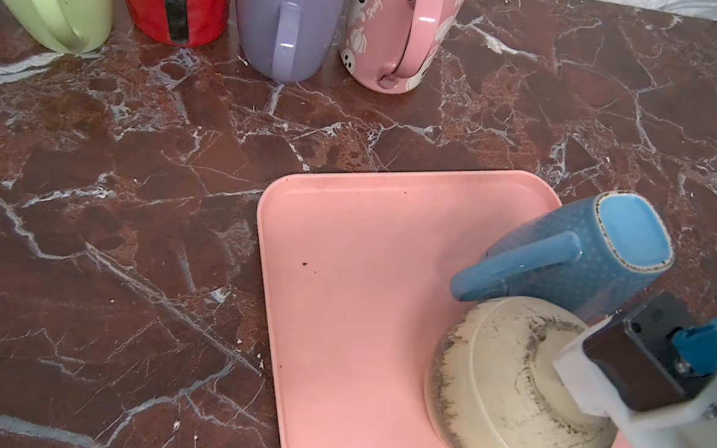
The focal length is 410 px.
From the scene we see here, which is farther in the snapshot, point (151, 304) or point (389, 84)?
point (389, 84)

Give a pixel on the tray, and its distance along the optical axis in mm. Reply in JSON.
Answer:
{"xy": [350, 286], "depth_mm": 294}

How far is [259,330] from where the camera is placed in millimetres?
264

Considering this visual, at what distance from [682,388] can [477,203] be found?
0.742 feet

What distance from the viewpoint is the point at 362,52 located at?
36.1cm

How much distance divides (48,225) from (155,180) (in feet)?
0.24

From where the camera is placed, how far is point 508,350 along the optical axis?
216 mm

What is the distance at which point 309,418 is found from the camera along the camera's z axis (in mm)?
246

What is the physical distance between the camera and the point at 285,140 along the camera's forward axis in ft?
1.11

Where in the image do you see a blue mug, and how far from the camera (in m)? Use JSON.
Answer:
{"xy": [588, 255], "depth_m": 0.242}

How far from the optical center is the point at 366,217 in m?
0.32

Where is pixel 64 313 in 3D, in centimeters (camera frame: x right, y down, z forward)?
(-18.1, 5.2, 23.4)

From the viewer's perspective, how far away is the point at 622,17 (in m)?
0.58

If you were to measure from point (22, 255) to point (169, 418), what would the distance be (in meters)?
0.14

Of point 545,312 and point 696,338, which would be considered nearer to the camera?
point 696,338

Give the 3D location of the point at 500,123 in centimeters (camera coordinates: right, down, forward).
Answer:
(13.9, -9.1, 42.3)

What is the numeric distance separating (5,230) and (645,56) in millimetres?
689

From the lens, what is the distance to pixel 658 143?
0.48m

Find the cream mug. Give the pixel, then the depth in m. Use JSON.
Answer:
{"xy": [506, 388], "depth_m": 0.206}

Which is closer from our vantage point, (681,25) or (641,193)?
(641,193)
